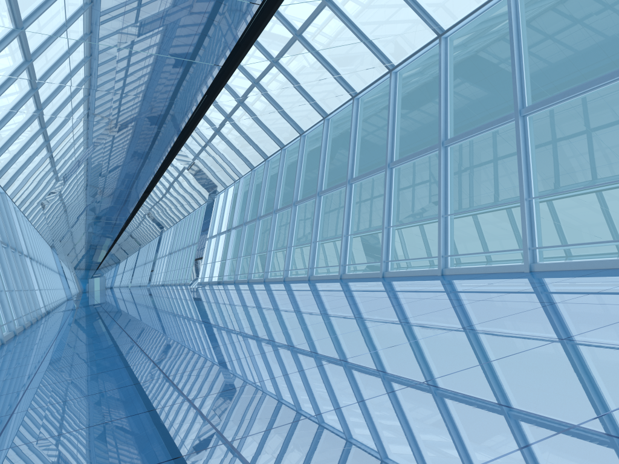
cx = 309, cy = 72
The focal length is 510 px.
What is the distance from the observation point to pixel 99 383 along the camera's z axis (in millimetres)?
3989

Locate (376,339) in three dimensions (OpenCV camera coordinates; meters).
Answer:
(0.51, 2.06, 3.94)

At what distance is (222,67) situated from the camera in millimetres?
8188

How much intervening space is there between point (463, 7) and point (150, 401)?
25.3ft

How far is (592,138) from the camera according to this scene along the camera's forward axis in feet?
171

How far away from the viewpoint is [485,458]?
5.44 feet

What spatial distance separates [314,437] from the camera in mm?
2096

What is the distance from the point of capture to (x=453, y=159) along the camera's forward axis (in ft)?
149

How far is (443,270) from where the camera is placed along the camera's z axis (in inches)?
340

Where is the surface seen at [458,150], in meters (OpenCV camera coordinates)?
(13.47, 7.01, 46.26)

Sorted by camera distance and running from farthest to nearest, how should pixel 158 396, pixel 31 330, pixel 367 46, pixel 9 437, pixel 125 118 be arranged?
pixel 31 330, pixel 125 118, pixel 367 46, pixel 158 396, pixel 9 437

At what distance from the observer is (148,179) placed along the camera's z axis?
52.5 feet

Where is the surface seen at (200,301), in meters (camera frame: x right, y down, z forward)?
(-2.56, 5.40, 12.06)

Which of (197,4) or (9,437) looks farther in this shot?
(197,4)

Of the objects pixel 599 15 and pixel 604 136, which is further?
pixel 599 15

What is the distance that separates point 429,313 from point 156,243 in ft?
169

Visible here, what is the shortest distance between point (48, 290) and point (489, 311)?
20.9 metres

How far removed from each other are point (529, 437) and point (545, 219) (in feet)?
170

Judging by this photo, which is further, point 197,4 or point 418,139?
point 418,139

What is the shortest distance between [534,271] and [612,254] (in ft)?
166

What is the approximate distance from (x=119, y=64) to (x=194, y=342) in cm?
420

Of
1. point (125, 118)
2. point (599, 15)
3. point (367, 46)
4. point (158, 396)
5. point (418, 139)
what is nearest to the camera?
point (158, 396)

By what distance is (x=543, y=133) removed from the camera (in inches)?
2015
